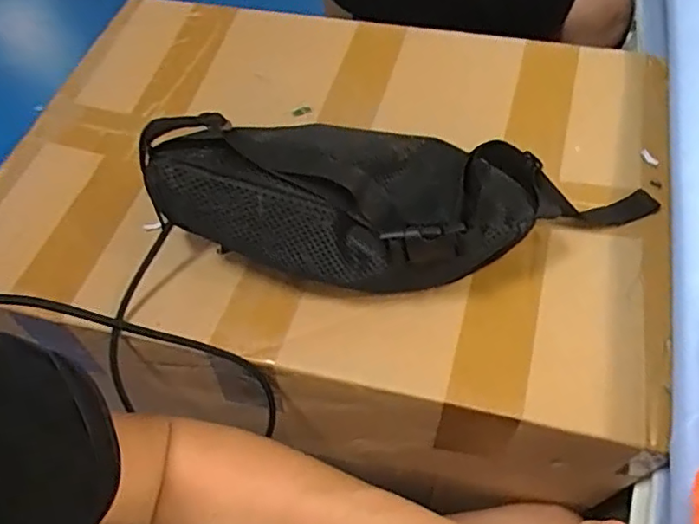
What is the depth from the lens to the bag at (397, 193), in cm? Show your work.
Edge pixels: (139, 163), (659, 210)
Actual size across the view ~ 39.7 cm
Size in the image = sqrt((659 - 139)**2 + (210 - 163)**2) = 522 px
Focal length ~ 590 px
Distance from the camera = focal length * actual size / size in the image = 590 * 39.7 / 522 = 44.9 cm
